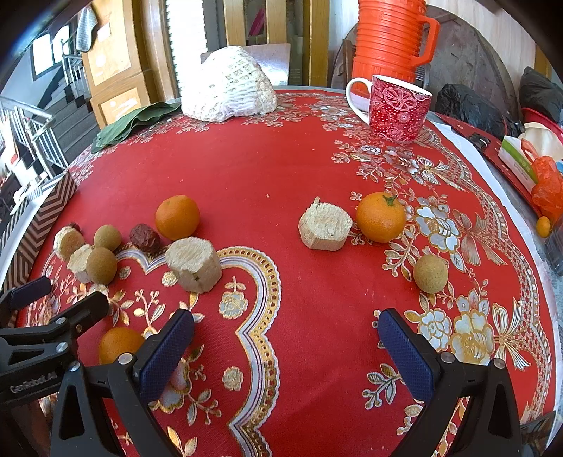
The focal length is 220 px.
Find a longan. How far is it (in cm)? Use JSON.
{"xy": [430, 273], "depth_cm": 10.8}
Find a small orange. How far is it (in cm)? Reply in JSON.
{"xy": [117, 345], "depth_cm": 7.4}
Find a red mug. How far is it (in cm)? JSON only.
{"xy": [397, 109], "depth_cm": 19.7}
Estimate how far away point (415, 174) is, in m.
0.196
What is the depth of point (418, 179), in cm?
19.0
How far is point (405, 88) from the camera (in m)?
0.169
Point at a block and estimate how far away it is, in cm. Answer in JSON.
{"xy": [325, 225], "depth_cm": 13.1}
